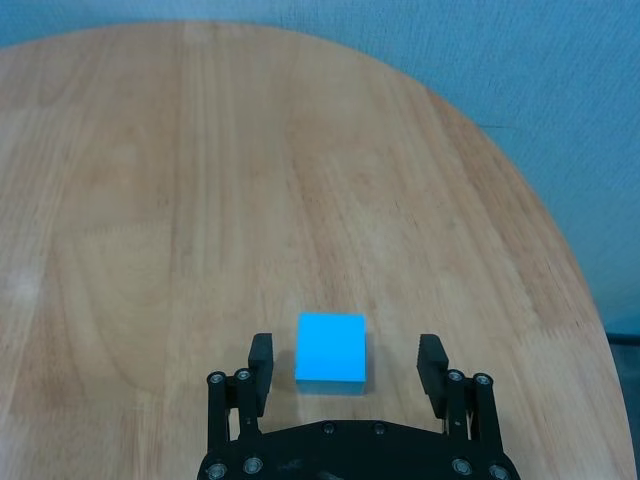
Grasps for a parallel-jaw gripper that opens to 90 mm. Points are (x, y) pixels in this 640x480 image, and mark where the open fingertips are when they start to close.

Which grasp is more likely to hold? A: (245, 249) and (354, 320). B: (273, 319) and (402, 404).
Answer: B

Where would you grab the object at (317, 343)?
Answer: [[277, 360], [385, 362]]

